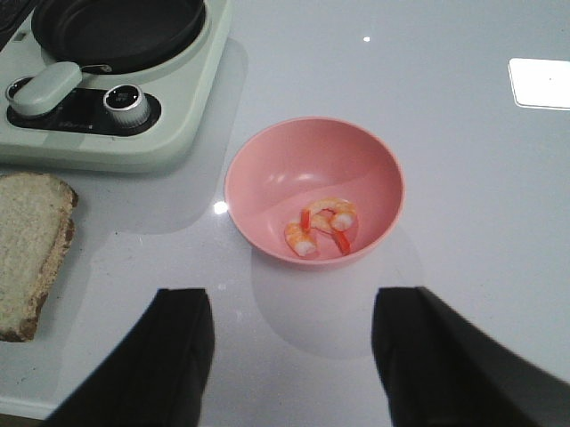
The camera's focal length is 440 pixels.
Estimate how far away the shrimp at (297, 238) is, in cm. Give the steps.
Physical size ≈ 3.0 cm
Endpoints: (286, 225), (310, 253)
Size in pixels = √((310 - 286)² + (253 - 225)²) = 37 px
Distance from the camera = focal length · physical size / size in pixels = 440 · 3.0 / 37 = 35.7 cm
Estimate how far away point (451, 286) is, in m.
0.340
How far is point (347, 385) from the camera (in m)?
0.304
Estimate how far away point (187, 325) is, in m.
0.092
